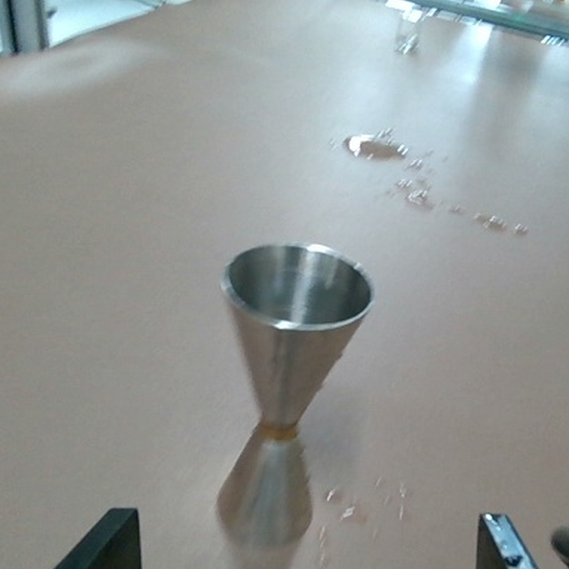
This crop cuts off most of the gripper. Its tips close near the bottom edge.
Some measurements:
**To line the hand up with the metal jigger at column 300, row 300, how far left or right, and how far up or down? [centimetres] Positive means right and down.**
(-0.5, -6.7)

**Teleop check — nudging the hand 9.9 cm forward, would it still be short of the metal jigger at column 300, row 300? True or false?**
False

